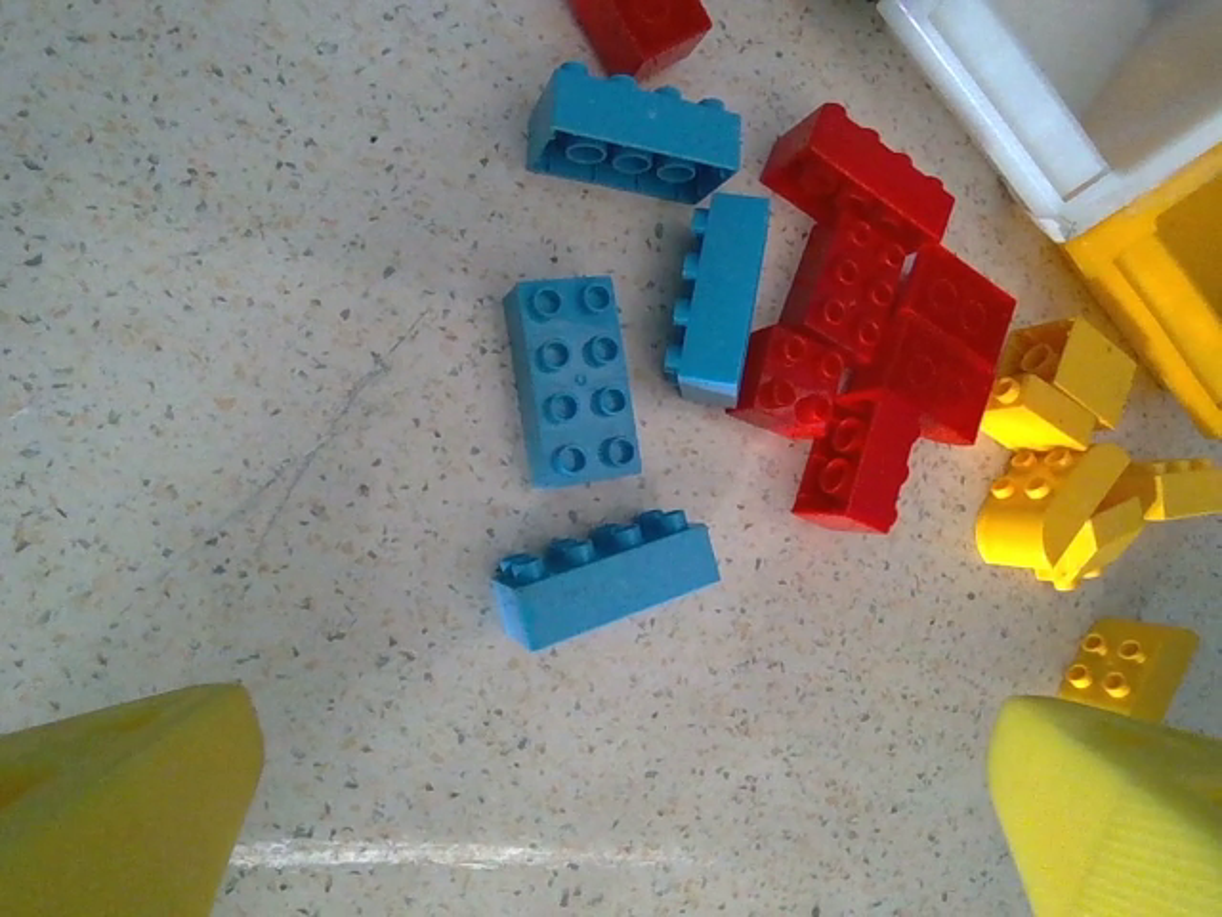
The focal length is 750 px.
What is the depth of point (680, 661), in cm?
25.9
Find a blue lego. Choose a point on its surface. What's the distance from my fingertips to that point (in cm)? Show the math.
Where the fingertips would meet: pixel (621, 730), depth ~ 9.3 cm
Blue lego: pixel (608, 132), depth ~ 22.4 cm
Ahead = object depth - fingertip depth = 22.4 - 9.3 = 13.1 cm
Right of the fingertips ~ -0.2 cm
Down from the fingertips ~ -13.2 cm
Distance = sqrt(ahead**2 + right**2 + down**2) = sqrt(13.1**2 + (-0.2)**2 + (-13.2)**2) = 18.6 cm
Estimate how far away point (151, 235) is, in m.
0.21
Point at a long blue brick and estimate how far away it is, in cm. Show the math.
Position in the image: (566, 342)
Edges: (557, 280), (588, 482)
Size in pixels = sqrt((588 - 557)**2 + (482 - 280)**2) = 204 px
Physical size ~ 6.3 cm
Distance from the camera = focal length * physical size / size in pixels = 750 * 6.3 / 204 = 23.2 cm
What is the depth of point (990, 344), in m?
0.29
